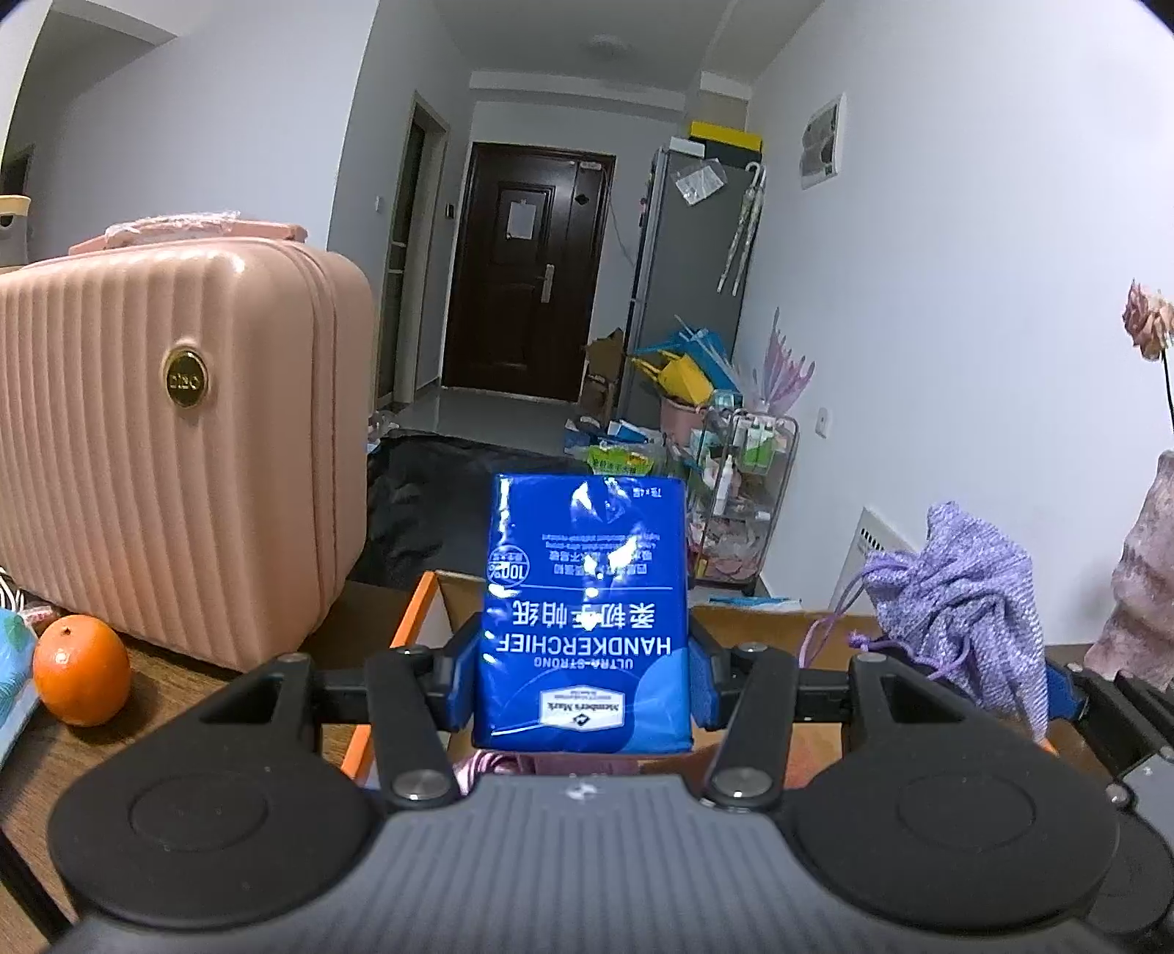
[request] To bring the tissue pack to the pink suitcase seen at (185, 392), is the motion to the right or to the left in the image?
[reply] Left.
[request] Which way does the tissue pack need to move relative to the camera to reach the pink suitcase seen at (185, 392), farther or closer?
[reply] Farther.
[request] Given a maximum jaw aperture of 3 centimetres, is the tissue pack narrow enough to be grasped between the jaws? Answer yes or no.
[reply] No.
[request] To reach the tissue pack, which vertical direction in the picture must the pink suitcase seen at (185, 392) travel?
[reply] Down.
